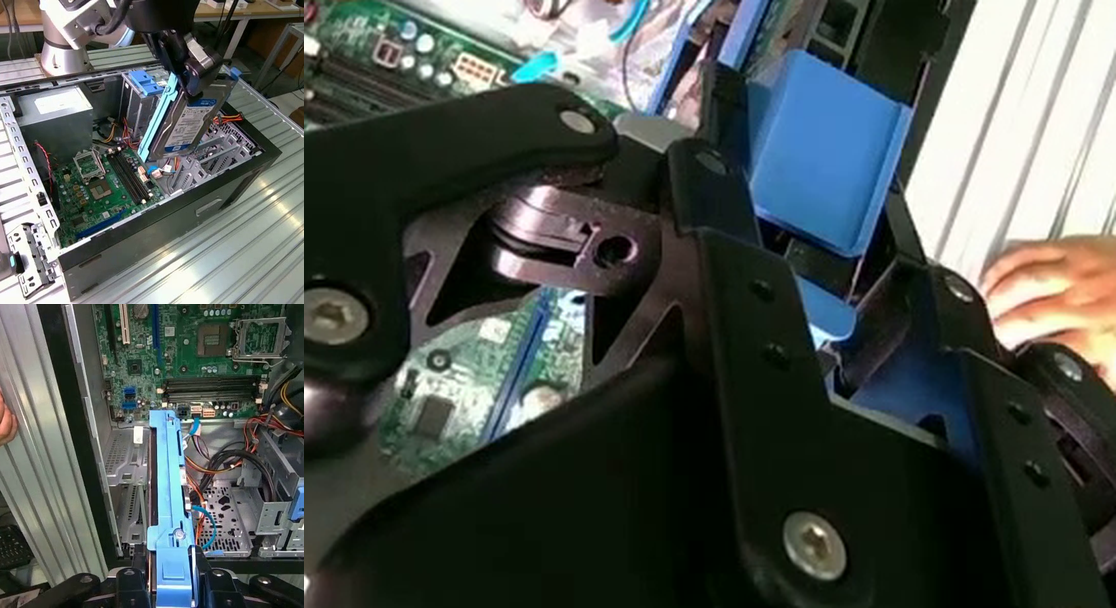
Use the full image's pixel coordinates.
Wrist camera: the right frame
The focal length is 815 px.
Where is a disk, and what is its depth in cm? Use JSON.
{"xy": [826, 164], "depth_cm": 14.2}
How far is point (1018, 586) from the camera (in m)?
0.071
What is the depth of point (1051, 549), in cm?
7.7
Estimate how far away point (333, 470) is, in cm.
6.7
